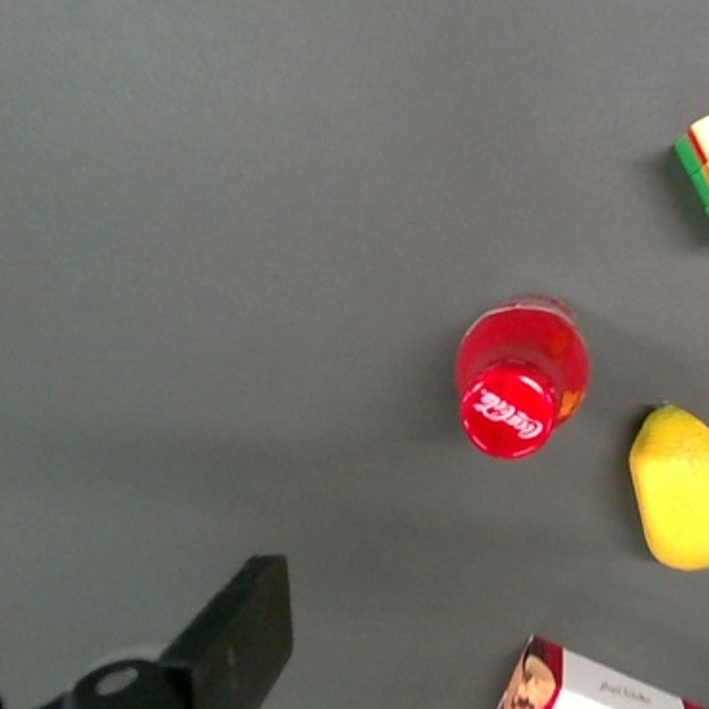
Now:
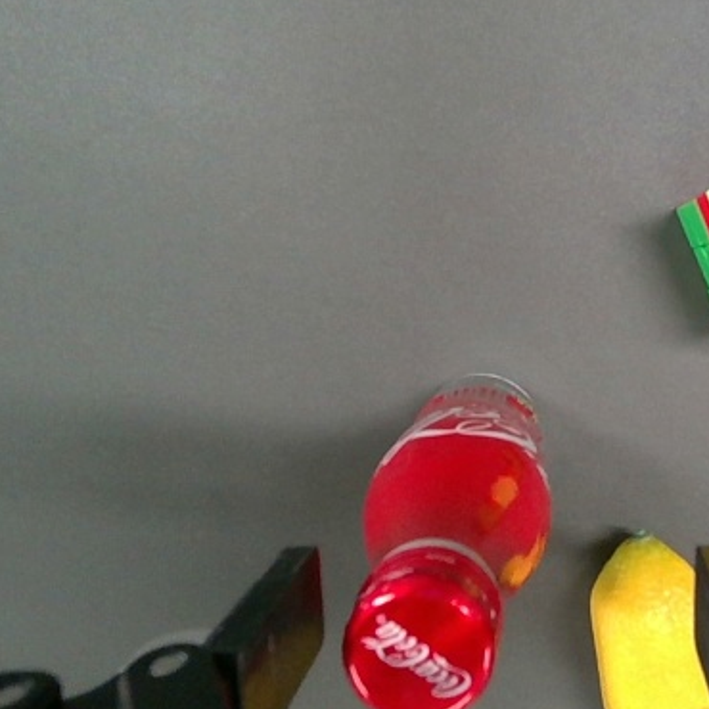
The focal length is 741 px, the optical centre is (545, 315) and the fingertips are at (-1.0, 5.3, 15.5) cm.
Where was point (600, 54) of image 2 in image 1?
[603, 25]
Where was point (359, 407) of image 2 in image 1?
[433, 324]
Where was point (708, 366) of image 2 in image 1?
out of view
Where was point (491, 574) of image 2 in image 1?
[546, 378]
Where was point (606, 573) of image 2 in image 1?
[640, 436]
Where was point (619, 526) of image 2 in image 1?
[648, 403]
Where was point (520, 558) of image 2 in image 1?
[569, 393]
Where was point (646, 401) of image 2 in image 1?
[662, 301]
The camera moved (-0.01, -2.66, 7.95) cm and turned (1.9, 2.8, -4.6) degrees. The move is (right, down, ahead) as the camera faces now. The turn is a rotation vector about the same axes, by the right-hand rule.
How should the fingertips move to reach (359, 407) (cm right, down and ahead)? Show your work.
Match in image 1: (433, 324)
Lens distortion: small
Corrected for the turn = (433, 324) rotated by (-1.9, -2.8, 4.6) degrees = (394, 338)
Disparity in y = 338 - 407 = -69 px
Pixels from centre = 338 - 315 = 23 px
Depth = (focal length * move down - pixels from centre * move ahead) / disparity = (741 * (-2.66) - 23 * 7.95) / (-69) = (-1971.06 - 182.85) / (-69) = -2153.91 / (-69) = 31.2 cm
Right of the camera = (x - centre x) * depth / focal length = (359 - 545) * 31.2 / 741 = -7.8 cm
Down from the camera = (y - centre y) * depth / focal length = (407 - 315) * 31.2 / 741 = 3.9 cm
Offset = (right, down, depth) - fingertips = (-7.8, 3.9, 31.2) - (-1.0, 5.3, 15.5) = (-6.8, -1.4, 15.7) cm
Between the fingers? no
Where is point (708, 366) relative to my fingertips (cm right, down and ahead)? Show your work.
Match in image 1: out of view, so can't triangulate
Estimated depth: about 31.5 cm
Right of the camera = (x - centre x) * depth / focal length = (708 - 545) * 31.5 / 741 = 6.9 cm
Down from the camera = (y - centre y) * depth / focal length = (366 - 315) * 31.5 / 741 = 2.2 cm
Offset = (right, down, depth) - fingertips = (6.9, 2.2, 31.5) - (-1.0, 5.3, 15.5) = (7.9, -3.1, 16.0) cm
Between the fingers? no
